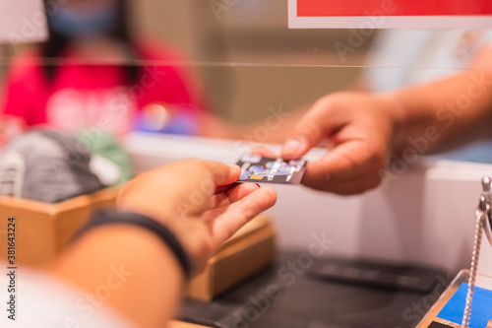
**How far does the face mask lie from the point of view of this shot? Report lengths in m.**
1.42 m

